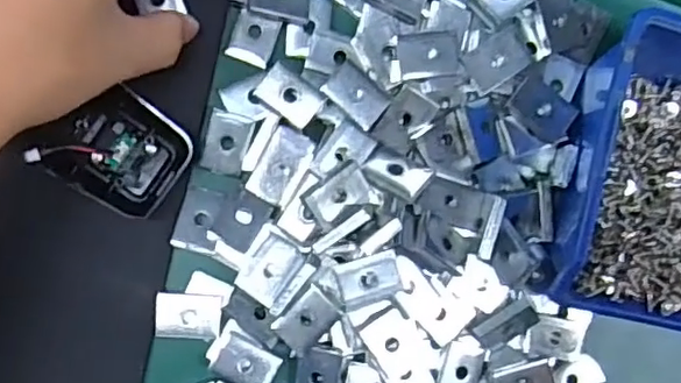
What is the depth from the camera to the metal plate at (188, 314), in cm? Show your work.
Edge pixels: (155, 316), (221, 316)
True size across the line of sight: about 2.9 cm
Apparent size = 221 - 155 = 66 px
Focal length: about 690 px
Depth = focal length * true size / apparent size = 690 * 2.9 / 66 = 30.3 cm
